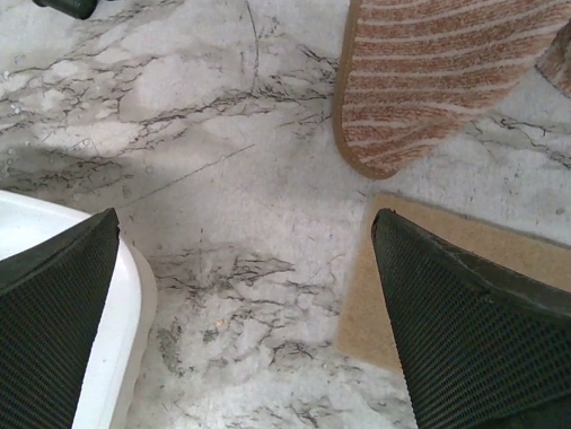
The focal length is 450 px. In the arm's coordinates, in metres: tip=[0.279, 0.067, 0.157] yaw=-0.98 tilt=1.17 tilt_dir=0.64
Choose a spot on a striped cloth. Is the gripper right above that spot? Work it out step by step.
Striped cloth: at (460, 5)
Going straight down, the gripper lands at: (271, 262)
Error right in the picture ≈ 0.122 m
Error up in the picture ≈ 0.148 m
Picture right, in the arm's axes = (cos(yaw), sin(yaw)) = (cos(-0.98), sin(-0.98)) = (0.557, -0.830)
Picture up, in the arm's axes = (-sin(yaw), cos(yaw)) = (0.830, 0.557)
Move = error right × picture right + error up × picture up = 0.122 × (0.557, -0.830) + 0.148 × (0.830, 0.557) = (0.191, -0.019) m
Target = tip + move = (0.279, 0.067) + (0.191, -0.019) = (0.470, 0.048) m
Distance to move = √(0.191² + (-0.019)²) = 0.192 m
Lined up (within 0.02 m)? 0.192 ≥ 0.02, so no
